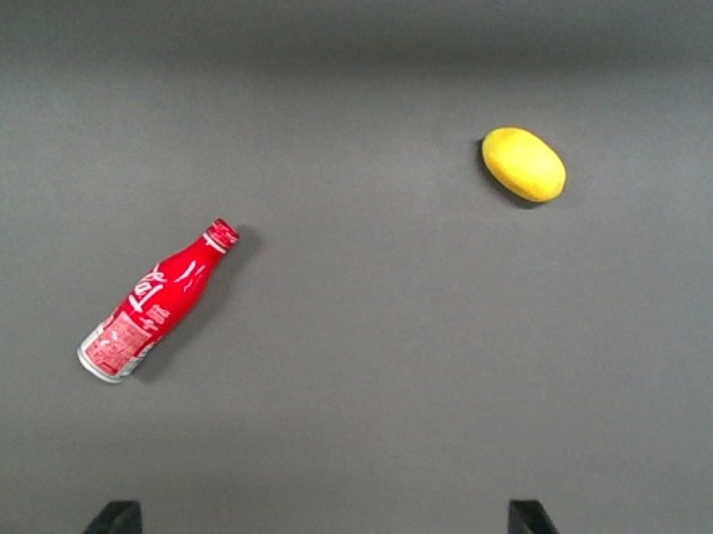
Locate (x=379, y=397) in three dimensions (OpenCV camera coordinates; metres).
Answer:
(0.022, 0.124, 0.601)

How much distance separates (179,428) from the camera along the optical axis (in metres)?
0.601

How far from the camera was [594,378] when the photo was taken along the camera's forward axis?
1.965 feet

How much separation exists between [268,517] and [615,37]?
1.792ft

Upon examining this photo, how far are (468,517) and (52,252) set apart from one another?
18.25 inches

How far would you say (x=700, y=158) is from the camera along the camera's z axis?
585 millimetres

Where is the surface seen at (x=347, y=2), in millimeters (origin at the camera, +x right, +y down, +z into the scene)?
(-8, -232, 575)

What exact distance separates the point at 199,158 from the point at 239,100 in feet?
0.208

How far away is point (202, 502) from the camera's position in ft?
2.000

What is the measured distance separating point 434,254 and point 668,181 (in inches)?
8.71

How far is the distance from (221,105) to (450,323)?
28.7cm

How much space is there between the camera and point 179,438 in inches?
23.71

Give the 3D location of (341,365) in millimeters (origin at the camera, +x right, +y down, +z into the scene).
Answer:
(-14, 92, 598)

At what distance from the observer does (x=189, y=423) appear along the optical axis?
601mm

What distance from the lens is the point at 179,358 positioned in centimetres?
59.5

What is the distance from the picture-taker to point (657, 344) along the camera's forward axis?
59.7 cm

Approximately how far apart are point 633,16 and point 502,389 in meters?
0.354

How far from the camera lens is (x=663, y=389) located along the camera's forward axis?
0.601 meters
